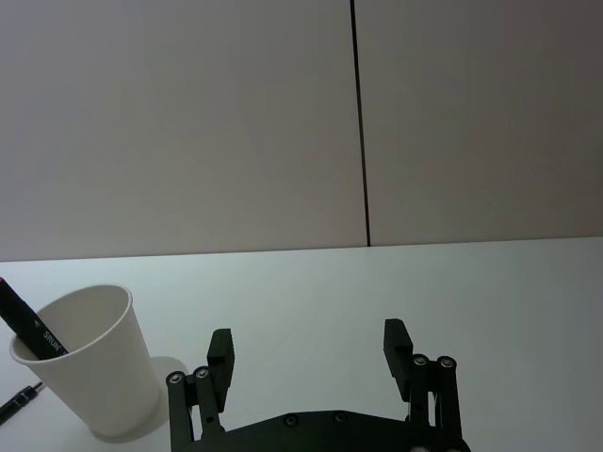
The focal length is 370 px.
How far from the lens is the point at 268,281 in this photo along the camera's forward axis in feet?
1.636

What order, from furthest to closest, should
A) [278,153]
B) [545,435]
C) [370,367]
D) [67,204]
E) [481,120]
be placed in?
[67,204]
[278,153]
[481,120]
[370,367]
[545,435]

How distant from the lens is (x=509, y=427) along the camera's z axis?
0.308 metres

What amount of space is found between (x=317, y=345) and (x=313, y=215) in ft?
0.608

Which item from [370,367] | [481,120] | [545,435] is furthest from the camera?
[481,120]

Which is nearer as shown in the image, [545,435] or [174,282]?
[545,435]

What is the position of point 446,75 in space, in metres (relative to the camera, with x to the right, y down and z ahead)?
(0.159, -0.164, 0.400)

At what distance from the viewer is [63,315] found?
0.320 metres

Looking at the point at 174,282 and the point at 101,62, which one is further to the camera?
the point at 174,282

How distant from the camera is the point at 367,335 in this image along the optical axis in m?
0.402

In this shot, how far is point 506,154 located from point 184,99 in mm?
393

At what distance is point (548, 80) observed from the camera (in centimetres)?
38.8

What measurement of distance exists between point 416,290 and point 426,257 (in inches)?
2.57

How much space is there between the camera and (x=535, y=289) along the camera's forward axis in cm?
42.3

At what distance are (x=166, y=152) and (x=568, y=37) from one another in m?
0.471

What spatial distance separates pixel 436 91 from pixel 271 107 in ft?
0.619

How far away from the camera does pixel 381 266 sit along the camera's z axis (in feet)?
1.616

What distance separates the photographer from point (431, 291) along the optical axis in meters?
0.443

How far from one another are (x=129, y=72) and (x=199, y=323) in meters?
0.313

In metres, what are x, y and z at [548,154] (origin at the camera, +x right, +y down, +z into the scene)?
(0.291, -0.084, 0.430)

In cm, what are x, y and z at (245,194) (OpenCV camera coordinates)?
(-7.5, -4.4, 51.3)

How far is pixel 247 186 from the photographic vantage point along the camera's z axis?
50.6cm

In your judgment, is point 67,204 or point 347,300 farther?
point 67,204
